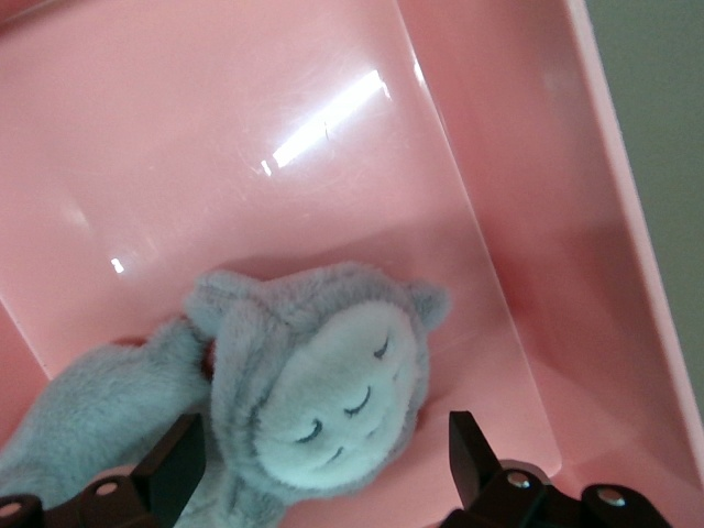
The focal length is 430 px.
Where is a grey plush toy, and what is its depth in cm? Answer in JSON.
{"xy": [319, 389], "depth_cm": 13.4}
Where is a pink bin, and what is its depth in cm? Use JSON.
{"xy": [272, 138], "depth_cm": 18.4}
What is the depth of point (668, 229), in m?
0.20
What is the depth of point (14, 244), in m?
0.19
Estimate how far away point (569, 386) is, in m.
0.17
